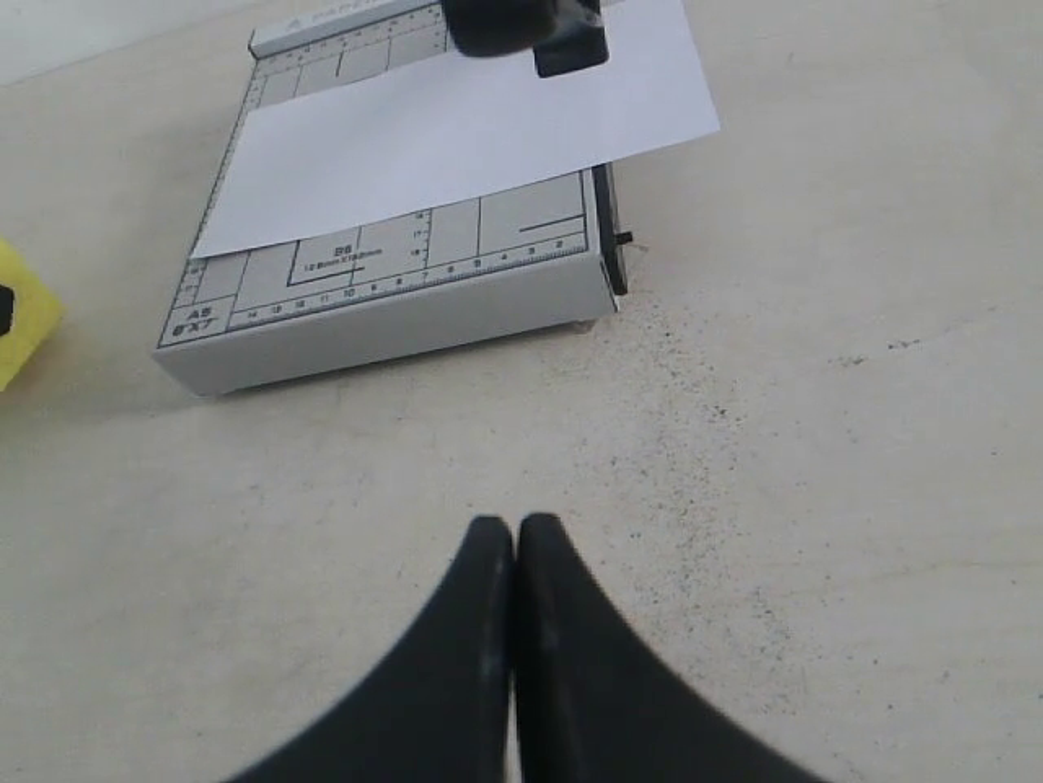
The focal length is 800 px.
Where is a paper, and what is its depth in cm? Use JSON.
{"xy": [447, 129], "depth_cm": 34.0}
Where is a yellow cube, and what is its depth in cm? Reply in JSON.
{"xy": [30, 310], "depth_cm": 36.9}
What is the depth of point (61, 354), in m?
0.394
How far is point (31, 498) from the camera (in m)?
0.338
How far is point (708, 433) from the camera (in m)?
0.256
